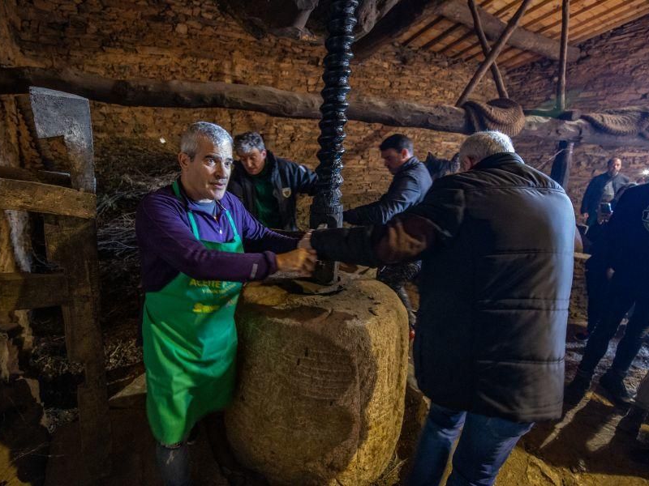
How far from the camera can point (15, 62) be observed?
4385 millimetres

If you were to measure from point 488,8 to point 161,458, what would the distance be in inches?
329

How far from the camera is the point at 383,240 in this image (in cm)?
154

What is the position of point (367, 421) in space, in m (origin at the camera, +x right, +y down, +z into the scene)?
(0.24, 1.02, 1.79)

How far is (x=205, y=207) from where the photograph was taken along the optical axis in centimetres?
168

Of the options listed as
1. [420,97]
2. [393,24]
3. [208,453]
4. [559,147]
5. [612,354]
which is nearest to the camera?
[208,453]

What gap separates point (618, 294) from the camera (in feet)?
11.5

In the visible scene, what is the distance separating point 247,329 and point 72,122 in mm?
1357

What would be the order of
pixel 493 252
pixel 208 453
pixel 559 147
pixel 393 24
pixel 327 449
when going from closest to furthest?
pixel 493 252
pixel 327 449
pixel 208 453
pixel 393 24
pixel 559 147

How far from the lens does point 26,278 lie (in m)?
1.52

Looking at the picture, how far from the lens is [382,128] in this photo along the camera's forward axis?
24.7ft

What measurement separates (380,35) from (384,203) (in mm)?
2555

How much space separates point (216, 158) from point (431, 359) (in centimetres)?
150

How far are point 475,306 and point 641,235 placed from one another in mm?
3142

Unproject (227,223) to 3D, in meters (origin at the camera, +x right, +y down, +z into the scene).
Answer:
(-0.57, -0.11, 1.81)

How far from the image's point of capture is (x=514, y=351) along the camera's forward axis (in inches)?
57.5

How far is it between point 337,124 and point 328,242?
745mm

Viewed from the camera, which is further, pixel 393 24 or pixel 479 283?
pixel 393 24

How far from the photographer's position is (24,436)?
2.07 m

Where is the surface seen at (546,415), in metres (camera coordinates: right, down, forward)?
(1.05, 0.82, 1.50)

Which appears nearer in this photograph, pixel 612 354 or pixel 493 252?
pixel 493 252

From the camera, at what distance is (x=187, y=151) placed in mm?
1601

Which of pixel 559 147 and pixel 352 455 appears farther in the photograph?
pixel 559 147
